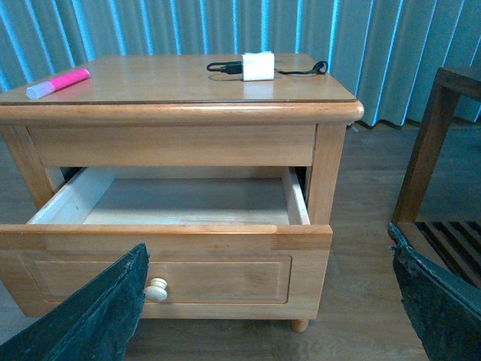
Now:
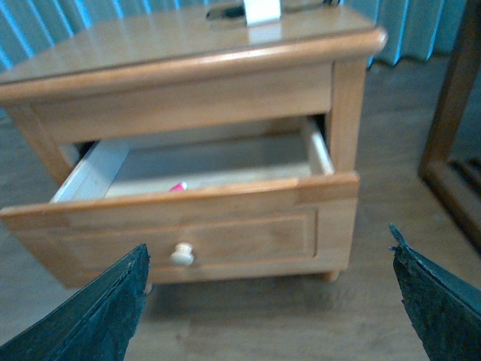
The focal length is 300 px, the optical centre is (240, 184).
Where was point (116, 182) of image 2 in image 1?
[96, 209]
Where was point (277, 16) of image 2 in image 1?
[271, 78]
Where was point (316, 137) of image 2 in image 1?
[296, 187]
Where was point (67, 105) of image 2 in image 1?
[63, 131]
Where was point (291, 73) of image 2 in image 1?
[278, 128]
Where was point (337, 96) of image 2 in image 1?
[318, 153]
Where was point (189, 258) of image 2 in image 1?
[163, 293]
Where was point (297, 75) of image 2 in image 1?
[284, 131]
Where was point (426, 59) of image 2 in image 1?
[400, 125]
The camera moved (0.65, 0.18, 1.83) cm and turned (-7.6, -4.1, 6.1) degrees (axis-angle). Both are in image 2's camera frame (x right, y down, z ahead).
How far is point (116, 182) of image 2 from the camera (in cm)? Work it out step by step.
Same point in image 1: (96, 209)
Lens distortion: small
Corrected for the turn = (96, 209) rotated by (7.6, 4.1, -6.1) degrees = (123, 183)
Shift in x = 123 − 116 = 7 px, too small to triangulate
Depth by eye ≈ 52.6 cm
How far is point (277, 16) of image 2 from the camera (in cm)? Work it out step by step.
Same point in image 1: (271, 78)
Lens distortion: small
Corrected for the turn = (271, 78) rotated by (7.6, 4.1, -6.1) degrees = (281, 25)
Shift in y = 25 − 16 = 9 px, too small to triangulate
Depth by eye ≈ 40.7 cm
